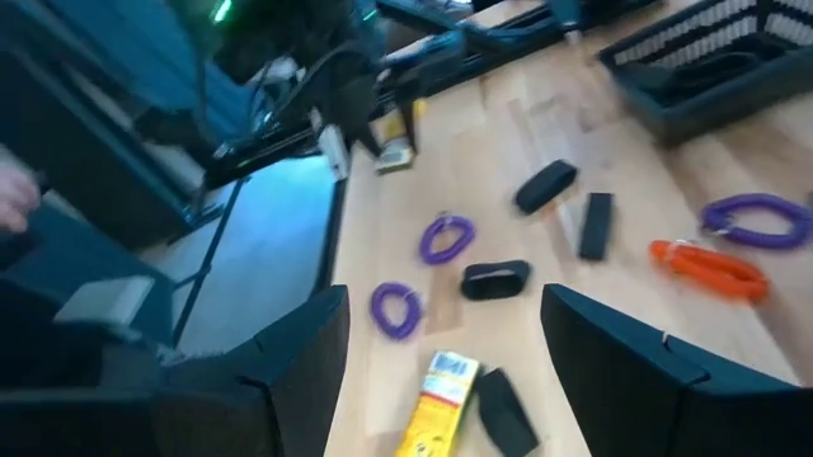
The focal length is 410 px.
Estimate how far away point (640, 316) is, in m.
0.268
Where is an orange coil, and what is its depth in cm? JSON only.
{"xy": [720, 272], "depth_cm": 25.8}
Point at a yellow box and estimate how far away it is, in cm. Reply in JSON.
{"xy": [433, 433], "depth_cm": 26.3}
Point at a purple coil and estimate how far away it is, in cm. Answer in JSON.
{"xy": [718, 211], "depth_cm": 28.2}
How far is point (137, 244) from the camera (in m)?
2.494
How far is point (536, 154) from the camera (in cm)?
40.2
